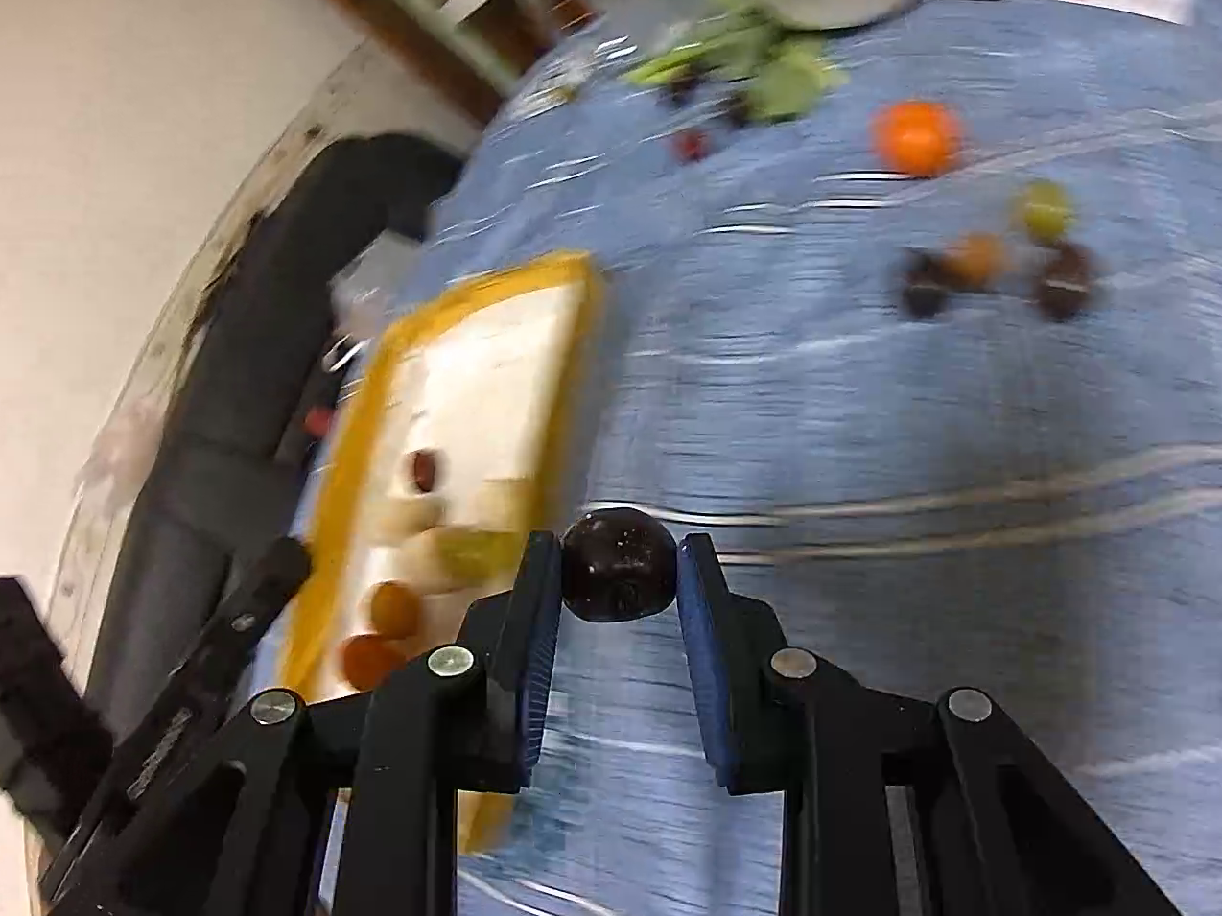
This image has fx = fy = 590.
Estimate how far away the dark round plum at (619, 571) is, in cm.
12.8
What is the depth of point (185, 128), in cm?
107.0
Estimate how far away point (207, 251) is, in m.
1.127
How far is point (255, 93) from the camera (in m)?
1.207
